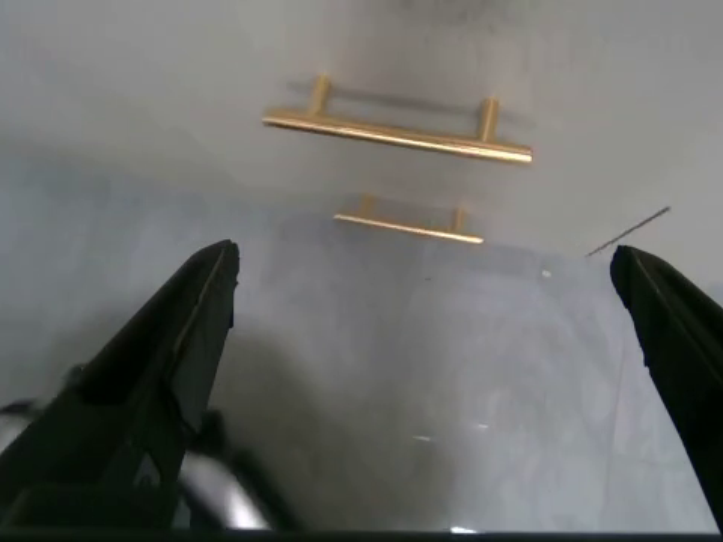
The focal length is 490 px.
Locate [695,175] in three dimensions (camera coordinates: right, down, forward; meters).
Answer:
(0.196, -0.056, 0.277)

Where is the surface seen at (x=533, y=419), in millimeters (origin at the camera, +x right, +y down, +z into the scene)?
(223, 192, 627)

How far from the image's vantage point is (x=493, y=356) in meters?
0.645

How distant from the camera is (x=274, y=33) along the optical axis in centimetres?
23.0

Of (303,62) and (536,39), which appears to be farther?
(303,62)

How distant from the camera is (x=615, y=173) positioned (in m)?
0.300

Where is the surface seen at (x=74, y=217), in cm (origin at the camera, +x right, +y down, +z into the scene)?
(-43.0, -8.1, 76.6)

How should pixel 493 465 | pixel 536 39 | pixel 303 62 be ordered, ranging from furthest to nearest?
1. pixel 493 465
2. pixel 303 62
3. pixel 536 39

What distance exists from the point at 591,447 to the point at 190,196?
644 millimetres

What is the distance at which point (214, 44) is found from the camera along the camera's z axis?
252 mm

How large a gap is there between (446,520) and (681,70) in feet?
1.947

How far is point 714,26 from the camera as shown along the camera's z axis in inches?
6.39

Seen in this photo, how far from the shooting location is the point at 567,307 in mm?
638

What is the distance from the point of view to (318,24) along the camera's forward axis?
0.214 m

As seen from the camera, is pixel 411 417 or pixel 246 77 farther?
pixel 411 417

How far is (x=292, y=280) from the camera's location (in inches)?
27.42

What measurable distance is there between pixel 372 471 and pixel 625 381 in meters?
0.351

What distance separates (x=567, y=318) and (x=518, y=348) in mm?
75

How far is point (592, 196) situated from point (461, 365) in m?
0.354

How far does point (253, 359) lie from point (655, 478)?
1.781ft

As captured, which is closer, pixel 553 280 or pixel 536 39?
pixel 536 39

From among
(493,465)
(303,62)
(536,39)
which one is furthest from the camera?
(493,465)

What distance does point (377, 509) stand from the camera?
653mm
